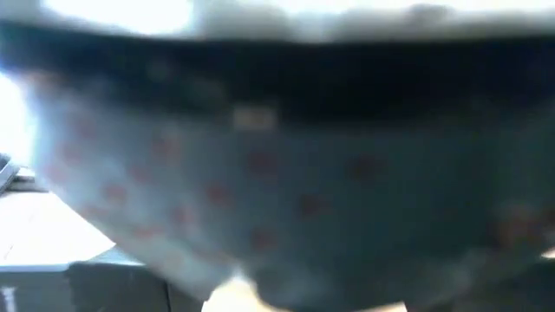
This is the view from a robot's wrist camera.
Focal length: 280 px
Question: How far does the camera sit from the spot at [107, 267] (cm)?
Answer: about 4.3 cm

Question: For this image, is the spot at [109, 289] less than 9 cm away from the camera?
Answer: yes

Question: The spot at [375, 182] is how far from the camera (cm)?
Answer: about 4.8 cm

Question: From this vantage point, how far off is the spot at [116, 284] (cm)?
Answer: about 4.3 cm

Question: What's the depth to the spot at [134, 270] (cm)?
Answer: about 5.1 cm

